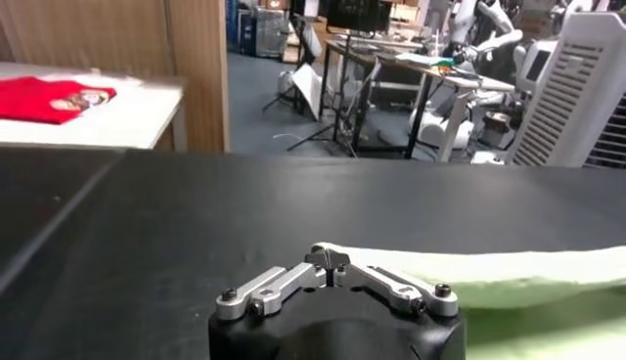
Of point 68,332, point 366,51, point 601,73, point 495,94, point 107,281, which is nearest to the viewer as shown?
point 68,332

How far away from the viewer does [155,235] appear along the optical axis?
386 mm

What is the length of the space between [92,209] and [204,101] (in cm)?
69.4

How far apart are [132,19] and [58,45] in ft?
0.86

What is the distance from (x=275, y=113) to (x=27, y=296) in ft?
10.22

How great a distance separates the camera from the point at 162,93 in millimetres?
900

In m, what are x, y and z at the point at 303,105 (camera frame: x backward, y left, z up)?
(-3.543, 0.107, 0.835)

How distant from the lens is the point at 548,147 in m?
1.34

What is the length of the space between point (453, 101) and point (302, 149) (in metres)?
1.50

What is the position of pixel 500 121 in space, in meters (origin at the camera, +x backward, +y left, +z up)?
(-3.040, -1.781, 0.564)

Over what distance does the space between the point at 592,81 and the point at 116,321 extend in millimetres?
1550

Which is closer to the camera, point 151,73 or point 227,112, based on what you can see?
point 227,112

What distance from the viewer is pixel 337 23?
2.09 metres

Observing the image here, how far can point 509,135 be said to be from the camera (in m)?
3.06

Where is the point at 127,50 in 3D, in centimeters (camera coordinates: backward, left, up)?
(-118.2, 69.0, 48.4)

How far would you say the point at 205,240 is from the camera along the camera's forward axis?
1.278 ft

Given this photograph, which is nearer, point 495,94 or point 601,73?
point 601,73

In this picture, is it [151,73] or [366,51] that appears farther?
[366,51]

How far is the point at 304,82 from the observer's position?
3.22 meters

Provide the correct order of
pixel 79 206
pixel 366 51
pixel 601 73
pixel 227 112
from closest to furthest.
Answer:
1. pixel 79 206
2. pixel 227 112
3. pixel 601 73
4. pixel 366 51

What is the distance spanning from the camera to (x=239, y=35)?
646.7cm

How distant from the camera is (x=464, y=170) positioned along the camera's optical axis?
64.9 cm

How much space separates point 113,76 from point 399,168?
2.779 feet
